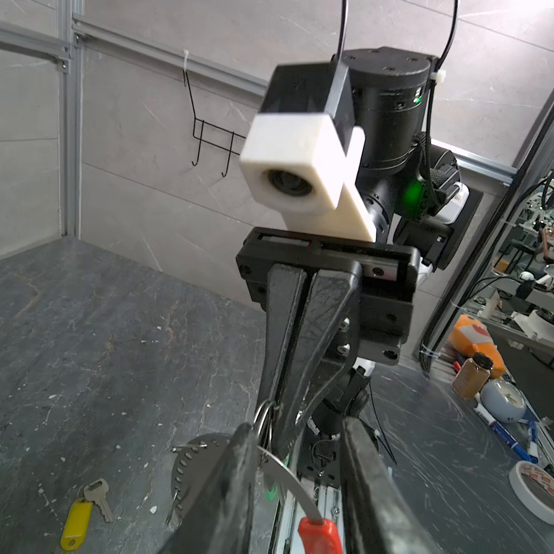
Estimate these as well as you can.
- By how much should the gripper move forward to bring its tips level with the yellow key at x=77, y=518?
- Approximately 0.136 metres
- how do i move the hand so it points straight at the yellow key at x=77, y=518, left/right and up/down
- Left 0.251 metres / down 0.317 metres
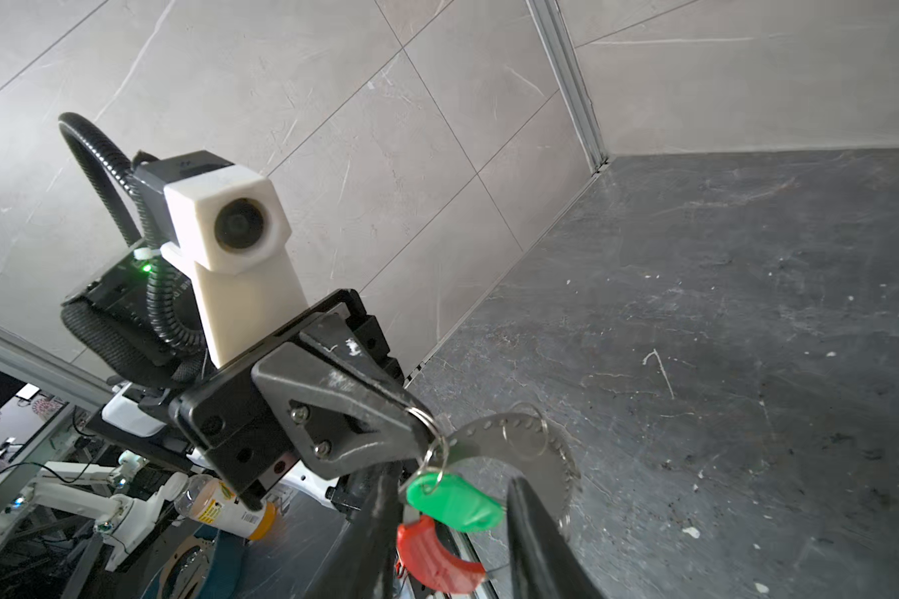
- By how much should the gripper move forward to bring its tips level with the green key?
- Approximately 0.017 metres
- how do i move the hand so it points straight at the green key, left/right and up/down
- Right 0.003 metres / down 0.029 metres
